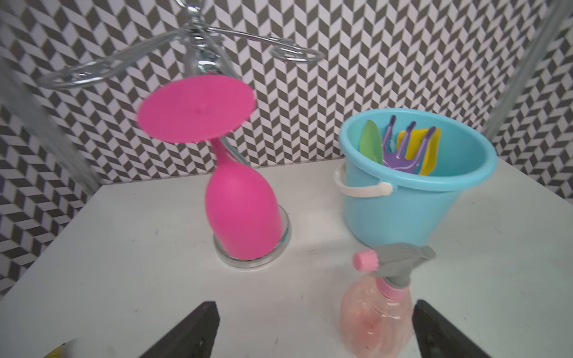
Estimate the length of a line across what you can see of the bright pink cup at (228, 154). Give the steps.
Actual span ~ 19.0 cm
Edges: (177, 81), (282, 232)
Span in the image = sqrt((282 - 177)**2 + (232 - 81)**2) = 184 px
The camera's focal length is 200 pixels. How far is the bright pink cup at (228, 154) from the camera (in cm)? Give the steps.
Depth = focal length * actual span / span in the image = 200 * 19.0 / 184 = 20.7 cm
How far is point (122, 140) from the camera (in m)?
0.503
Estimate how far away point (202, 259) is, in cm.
36.1
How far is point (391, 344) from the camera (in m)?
0.214
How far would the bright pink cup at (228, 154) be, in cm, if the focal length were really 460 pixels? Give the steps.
Depth = focal length * actual span / span in the image = 460 * 19.0 / 184 = 47.5 cm
